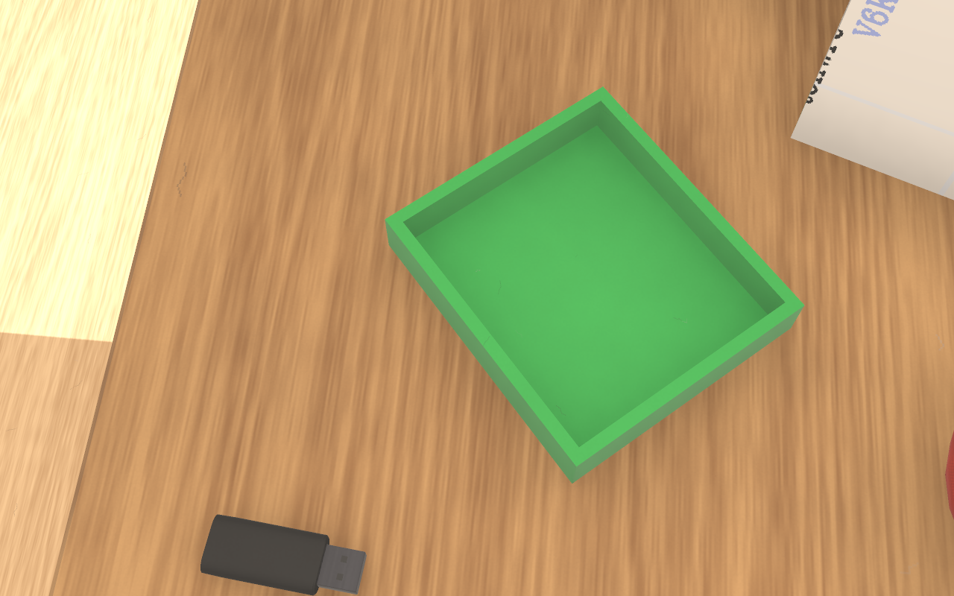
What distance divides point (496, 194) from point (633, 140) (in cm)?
5.0

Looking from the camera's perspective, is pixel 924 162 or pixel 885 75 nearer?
pixel 885 75

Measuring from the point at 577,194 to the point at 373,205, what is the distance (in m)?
0.071

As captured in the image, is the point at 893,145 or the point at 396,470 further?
the point at 893,145

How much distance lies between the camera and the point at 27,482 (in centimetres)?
105.7

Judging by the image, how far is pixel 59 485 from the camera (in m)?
1.055

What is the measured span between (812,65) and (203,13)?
22.8 cm

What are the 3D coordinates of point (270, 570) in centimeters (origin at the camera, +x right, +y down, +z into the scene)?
(-6.0, 7.9, 33.3)

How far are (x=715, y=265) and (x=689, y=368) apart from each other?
0.127 ft

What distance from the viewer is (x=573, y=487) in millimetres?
352

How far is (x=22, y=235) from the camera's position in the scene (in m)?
1.168

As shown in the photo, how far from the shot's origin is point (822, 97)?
14.95 inches

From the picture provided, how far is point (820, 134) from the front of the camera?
0.396m

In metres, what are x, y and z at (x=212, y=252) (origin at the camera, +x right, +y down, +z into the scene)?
(-0.090, -0.016, 0.388)

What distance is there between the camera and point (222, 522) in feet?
1.112

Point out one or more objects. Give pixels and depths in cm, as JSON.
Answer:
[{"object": "tray", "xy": [590, 280], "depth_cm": 37.9}]

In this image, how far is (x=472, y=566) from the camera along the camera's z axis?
0.342m
